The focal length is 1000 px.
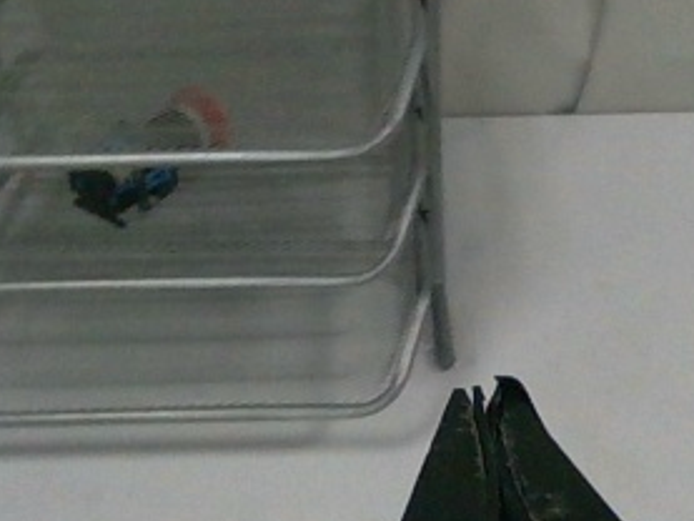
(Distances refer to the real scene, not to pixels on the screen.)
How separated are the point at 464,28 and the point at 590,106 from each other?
11.7cm

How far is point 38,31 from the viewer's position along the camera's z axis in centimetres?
66.3

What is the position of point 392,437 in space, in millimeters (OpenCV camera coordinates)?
(22, 84, 485)

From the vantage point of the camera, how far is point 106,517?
0.451 metres

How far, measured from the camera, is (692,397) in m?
0.503

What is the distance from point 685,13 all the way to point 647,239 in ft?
0.584

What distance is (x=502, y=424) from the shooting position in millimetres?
91

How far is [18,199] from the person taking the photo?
2.161ft

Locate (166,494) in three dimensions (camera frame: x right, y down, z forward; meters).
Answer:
(-0.081, 0.105, 0.461)

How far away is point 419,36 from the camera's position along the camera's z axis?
0.421 metres

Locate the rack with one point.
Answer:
(136, 111)

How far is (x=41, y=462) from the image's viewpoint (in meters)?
0.478

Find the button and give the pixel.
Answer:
(151, 179)

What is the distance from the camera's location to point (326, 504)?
454mm
